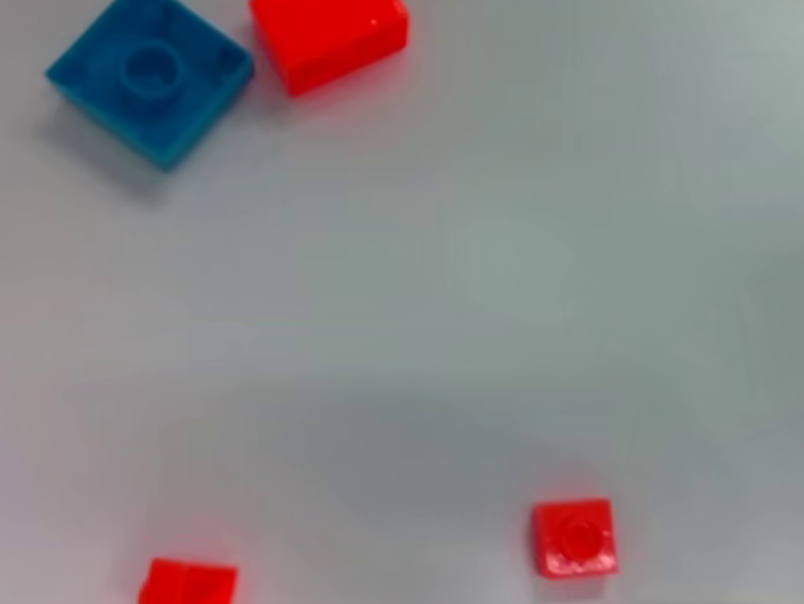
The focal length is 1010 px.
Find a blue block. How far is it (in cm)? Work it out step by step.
Position in the image: (151, 70)
Endpoints: (95, 23), (212, 120)
Size in the image = √((212 - 95)² + (120 - 23)²) = 152 px
Actual size ≈ 3.4 cm
Distance = focal length × actual size / size in the image = 1010 × 3.4 / 152 = 22.6 cm
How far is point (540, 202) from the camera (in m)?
0.24
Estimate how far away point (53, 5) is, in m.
0.24
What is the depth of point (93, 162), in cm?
23.0
